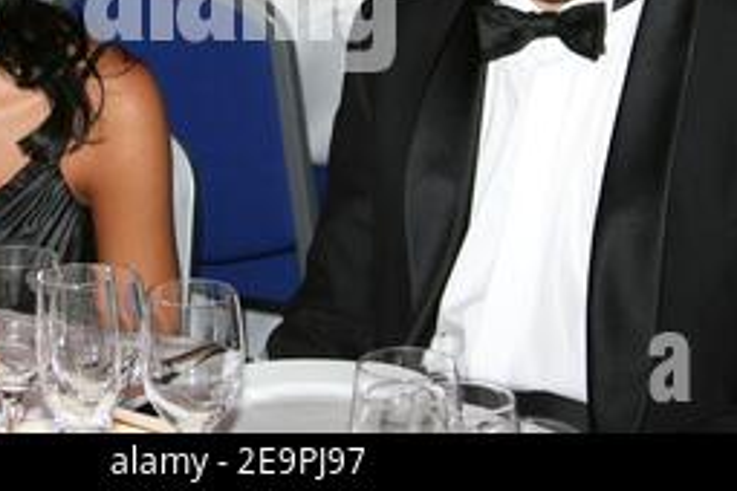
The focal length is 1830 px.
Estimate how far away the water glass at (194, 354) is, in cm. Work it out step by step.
Edges: (193, 279), (193, 432)
Real size ≈ 14.5 cm
Size in pixels = 432 - 279 = 153 px
Distance from the camera = focal length * real size / size in pixels = 1830 * 14.5 / 153 = 173.4 cm
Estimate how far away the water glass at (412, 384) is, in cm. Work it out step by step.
Edges: (352, 389), (458, 389)
Real size ≈ 9.2 cm
Size in pixels = 458 - 352 = 106 px
Distance from the camera = focal length * real size / size in pixels = 1830 * 9.2 / 106 = 158.8 cm
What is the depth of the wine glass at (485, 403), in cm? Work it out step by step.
Edges: (458, 406), (517, 406)
Real size ≈ 5.2 cm
Size in pixels = 517 - 458 = 59 px
Distance from the camera = focal length * real size / size in pixels = 1830 * 5.2 / 59 = 161.3 cm
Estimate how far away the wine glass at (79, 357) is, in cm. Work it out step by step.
Edges: (79, 263), (79, 432)
Real size ≈ 15.7 cm
Size in pixels = 432 - 263 = 169 px
Distance from the camera = focal length * real size / size in pixels = 1830 * 15.7 / 169 = 170.0 cm
